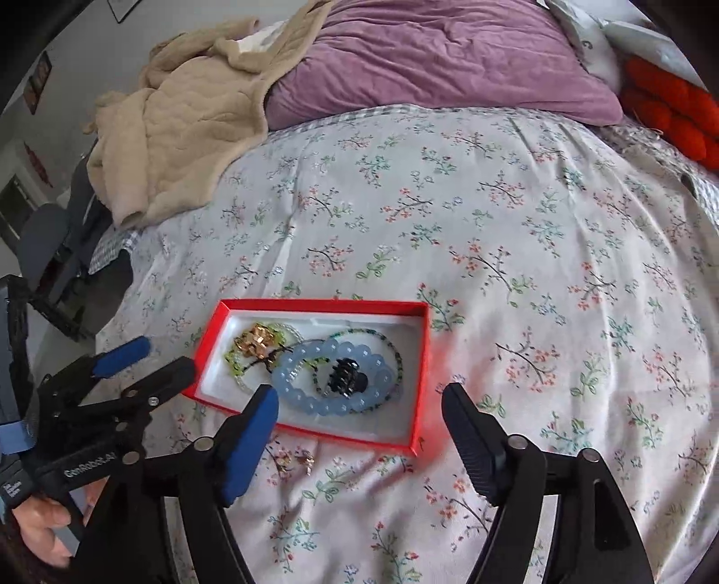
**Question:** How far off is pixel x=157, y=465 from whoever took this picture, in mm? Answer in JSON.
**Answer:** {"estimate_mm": 57}

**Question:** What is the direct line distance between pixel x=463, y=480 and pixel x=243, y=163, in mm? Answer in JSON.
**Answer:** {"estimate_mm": 555}

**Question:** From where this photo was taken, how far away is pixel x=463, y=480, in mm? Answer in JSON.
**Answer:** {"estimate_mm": 151}

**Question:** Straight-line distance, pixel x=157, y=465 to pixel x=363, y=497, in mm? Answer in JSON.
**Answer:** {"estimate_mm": 152}

